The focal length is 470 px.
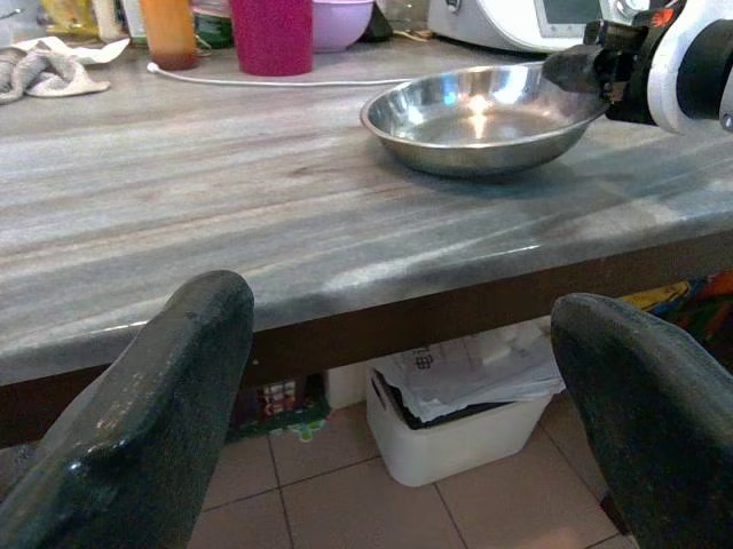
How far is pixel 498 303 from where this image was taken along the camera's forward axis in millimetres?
247

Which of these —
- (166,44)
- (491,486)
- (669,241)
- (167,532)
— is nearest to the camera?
(167,532)

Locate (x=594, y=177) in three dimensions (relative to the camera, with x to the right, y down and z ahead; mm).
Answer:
(142, -59, 289)

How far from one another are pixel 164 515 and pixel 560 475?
0.97 meters

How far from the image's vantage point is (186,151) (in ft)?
1.05

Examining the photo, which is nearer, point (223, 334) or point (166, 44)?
point (223, 334)

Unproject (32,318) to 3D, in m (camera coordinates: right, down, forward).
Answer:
(-0.132, 0.019, 0.181)

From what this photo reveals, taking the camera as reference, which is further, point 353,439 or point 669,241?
point 353,439

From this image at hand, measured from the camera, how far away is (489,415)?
0.75 m

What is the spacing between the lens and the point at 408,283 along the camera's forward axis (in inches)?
8.50

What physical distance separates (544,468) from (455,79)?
798 millimetres

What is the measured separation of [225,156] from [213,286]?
0.813 ft

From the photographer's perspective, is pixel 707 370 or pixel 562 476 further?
pixel 562 476

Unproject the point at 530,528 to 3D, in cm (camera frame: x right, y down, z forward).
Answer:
(28.3, 45.2, 80.6)

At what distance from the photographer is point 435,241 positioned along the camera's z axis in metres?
0.23

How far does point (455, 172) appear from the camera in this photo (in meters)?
0.28

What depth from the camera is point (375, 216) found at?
0.25m

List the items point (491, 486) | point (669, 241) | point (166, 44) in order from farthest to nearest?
point (491, 486), point (166, 44), point (669, 241)

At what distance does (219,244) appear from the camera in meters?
0.23

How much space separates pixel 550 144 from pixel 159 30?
0.43 meters

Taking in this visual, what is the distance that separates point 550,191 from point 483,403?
0.53 m

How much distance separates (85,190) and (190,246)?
0.10 m

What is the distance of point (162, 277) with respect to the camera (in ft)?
0.67
